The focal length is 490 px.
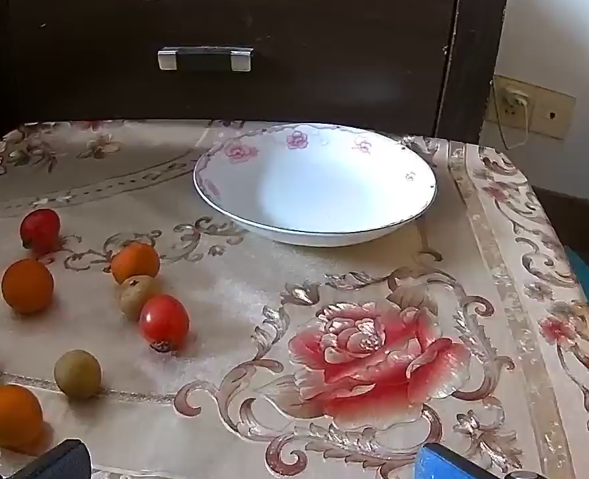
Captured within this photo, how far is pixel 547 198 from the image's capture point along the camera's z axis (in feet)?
2.98

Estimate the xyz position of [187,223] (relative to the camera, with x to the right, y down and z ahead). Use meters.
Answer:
(-0.082, -0.014, 0.380)

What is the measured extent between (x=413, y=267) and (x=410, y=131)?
0.20 metres

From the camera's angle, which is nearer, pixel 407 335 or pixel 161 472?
pixel 161 472

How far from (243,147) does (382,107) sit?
148 millimetres

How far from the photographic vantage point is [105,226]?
0.37 meters

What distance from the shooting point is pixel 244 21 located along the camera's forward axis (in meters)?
0.45

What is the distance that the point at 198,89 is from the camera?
1.604 ft

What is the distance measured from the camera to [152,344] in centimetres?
26.4

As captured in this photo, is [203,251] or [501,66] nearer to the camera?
[203,251]

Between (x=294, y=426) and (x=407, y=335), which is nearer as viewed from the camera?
(x=294, y=426)

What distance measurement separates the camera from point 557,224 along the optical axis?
932mm

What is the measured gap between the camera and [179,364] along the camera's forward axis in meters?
0.26

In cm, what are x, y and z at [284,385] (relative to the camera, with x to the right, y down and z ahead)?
(-0.5, 7.6, 25.3)

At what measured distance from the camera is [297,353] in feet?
0.89

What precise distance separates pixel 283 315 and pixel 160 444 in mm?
111

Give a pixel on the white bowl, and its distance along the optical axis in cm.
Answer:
(317, 188), 41.8 cm

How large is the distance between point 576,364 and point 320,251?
0.19 meters
